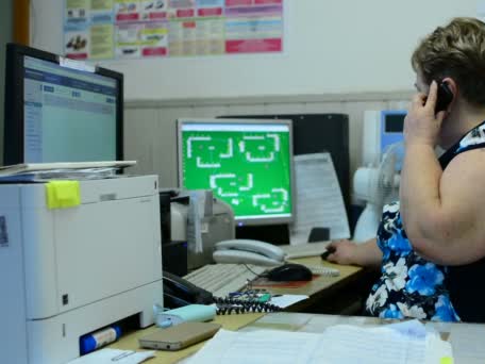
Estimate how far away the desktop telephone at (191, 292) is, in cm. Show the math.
Edges: (163, 295), (213, 295)
Actual size parallel to the image plane ≈ 9.7 cm
Size in the image = 213 - 163 = 50 px
Focal length ≈ 680 px
Distance = focal length · actual size / size in the image = 680 · 9.7 / 50 = 131.9 cm
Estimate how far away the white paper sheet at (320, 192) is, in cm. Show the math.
Edges: (305, 154), (305, 242)
Actual size parallel to the image plane ≈ 31.5 cm
Size in the image = 242 - 154 = 88 px
Distance = focal length · actual size / size in the image = 680 · 31.5 / 88 = 243.4 cm
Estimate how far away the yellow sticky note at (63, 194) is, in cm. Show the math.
Edges: (45, 194), (80, 194)
Actual size parallel to the image plane ≈ 4.9 cm
Size in the image = 80 - 45 = 35 px
Distance = focal length · actual size / size in the image = 680 · 4.9 / 35 = 95.2 cm
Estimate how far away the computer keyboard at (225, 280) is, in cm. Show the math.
Edges: (182, 277), (255, 277)
Actual size parallel to the image plane ≈ 17.9 cm
Size in the image = 255 - 182 = 73 px
Distance = focal length · actual size / size in the image = 680 · 17.9 / 73 = 166.7 cm
